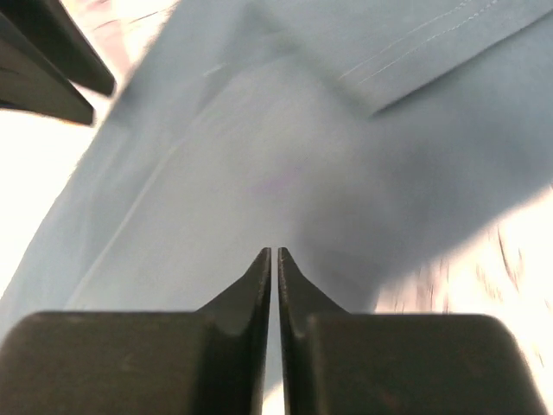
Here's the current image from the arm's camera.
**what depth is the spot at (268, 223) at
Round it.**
The camera is 8 inches from the spot at (268, 223).

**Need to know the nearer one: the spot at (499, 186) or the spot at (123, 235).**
The spot at (499, 186) is nearer the lens.

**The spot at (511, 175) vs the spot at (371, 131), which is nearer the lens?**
It's the spot at (511, 175).

